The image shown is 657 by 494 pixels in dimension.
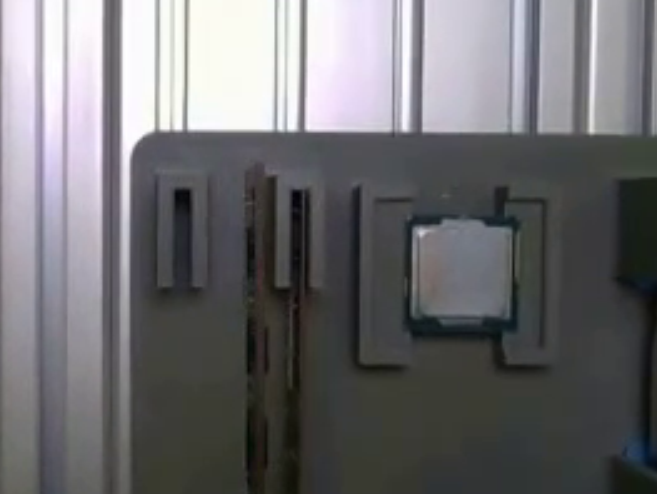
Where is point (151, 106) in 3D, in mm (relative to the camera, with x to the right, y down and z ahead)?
(-58, -46, 321)

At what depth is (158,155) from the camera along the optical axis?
0.316 m

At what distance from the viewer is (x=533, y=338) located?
12.93 inches

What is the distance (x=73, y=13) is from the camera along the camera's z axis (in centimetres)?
31.6

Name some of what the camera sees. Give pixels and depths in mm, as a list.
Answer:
- grey fixture (383,457): 331 mm
- ram (258,410): 321 mm

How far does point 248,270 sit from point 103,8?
9.8cm

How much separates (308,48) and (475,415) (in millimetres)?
133

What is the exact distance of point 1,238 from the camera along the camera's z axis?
12.36 inches

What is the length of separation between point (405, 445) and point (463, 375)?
0.030m

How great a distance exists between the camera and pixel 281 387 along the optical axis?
322 mm

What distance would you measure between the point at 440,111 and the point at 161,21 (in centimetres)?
9.7

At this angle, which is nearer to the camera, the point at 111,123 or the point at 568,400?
the point at 111,123

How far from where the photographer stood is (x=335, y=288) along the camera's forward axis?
325 mm

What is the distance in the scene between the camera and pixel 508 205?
325 millimetres

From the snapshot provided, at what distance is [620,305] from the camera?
34.2 centimetres

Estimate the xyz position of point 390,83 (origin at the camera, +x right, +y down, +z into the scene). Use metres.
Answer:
(0.020, -0.054, 0.334)

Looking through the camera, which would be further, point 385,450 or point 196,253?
point 385,450

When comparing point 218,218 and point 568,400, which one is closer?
point 218,218
